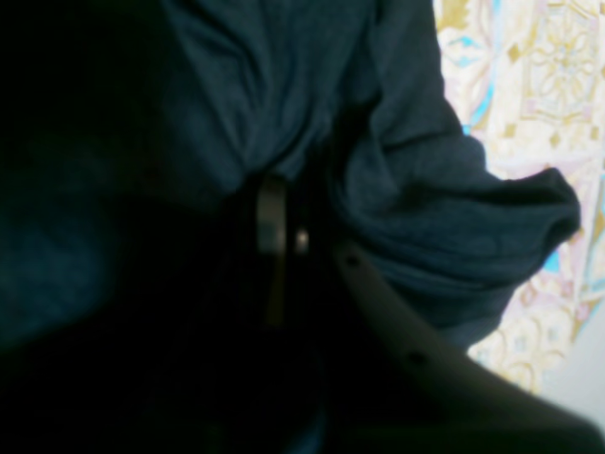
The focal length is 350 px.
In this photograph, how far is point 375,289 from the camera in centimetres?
7.4

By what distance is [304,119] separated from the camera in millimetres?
114

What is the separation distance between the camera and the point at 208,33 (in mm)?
98

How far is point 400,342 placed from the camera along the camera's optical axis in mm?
61

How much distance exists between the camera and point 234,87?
0.104 metres

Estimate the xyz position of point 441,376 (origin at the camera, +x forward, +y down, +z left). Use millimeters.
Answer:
(55, 23, -21)

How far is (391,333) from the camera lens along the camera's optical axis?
0.208ft

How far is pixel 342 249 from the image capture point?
8.8cm

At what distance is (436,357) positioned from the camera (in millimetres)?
58

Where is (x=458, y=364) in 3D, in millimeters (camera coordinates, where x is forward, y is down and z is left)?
(57, 22, -25)

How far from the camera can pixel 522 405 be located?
0.165ft
